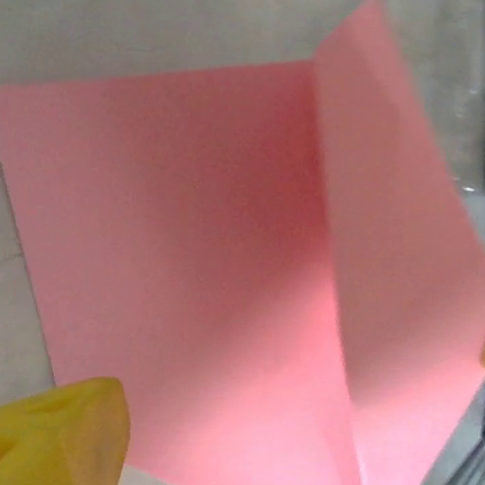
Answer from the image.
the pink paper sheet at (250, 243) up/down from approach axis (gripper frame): down by 3.6 centimeters
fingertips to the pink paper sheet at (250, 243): 12.6 centimeters
